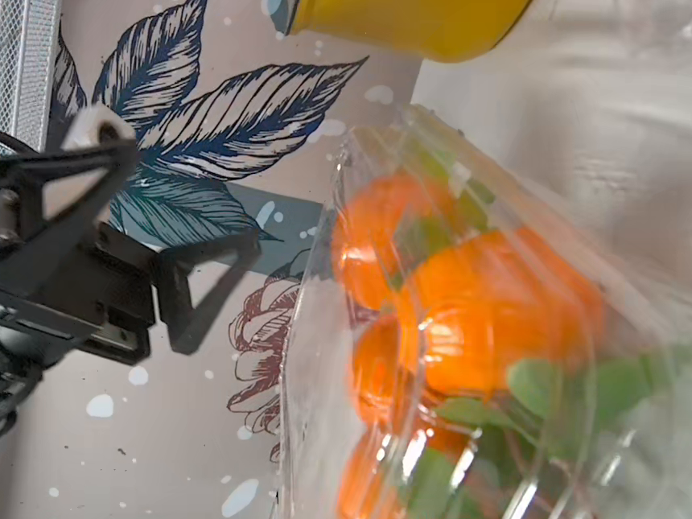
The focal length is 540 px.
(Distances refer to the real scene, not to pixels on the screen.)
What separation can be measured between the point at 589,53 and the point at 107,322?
0.864ft

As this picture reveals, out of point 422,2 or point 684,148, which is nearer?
point 684,148

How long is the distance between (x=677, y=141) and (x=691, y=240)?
3.3 cm

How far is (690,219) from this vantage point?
0.587 ft

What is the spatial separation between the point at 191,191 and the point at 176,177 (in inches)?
0.78

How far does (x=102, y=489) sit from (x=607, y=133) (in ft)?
2.181

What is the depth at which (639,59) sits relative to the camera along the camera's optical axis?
21.8cm

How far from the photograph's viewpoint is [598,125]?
23.2cm

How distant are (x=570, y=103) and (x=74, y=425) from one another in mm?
610

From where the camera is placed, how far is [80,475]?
63.4 centimetres

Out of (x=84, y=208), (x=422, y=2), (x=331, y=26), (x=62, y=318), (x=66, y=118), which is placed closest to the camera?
(x=84, y=208)

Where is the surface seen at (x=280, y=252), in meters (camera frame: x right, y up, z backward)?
(-0.074, 0.007, -0.586)

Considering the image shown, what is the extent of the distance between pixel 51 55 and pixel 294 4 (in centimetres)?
28.0

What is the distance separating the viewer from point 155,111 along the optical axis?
20.64 inches

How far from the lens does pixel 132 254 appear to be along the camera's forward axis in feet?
1.027

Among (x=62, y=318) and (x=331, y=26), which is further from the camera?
(x=331, y=26)

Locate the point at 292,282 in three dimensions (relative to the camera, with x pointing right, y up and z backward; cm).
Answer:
(-6.3, -2.4, -59.8)

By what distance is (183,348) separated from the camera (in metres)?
0.308

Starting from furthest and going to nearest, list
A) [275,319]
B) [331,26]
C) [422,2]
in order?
[275,319], [331,26], [422,2]

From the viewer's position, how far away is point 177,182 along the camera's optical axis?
1.799 ft

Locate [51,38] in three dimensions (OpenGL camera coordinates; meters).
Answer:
(-0.260, 0.182, -0.443)

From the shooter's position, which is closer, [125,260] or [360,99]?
[125,260]

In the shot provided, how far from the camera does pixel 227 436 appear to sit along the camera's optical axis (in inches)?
25.48
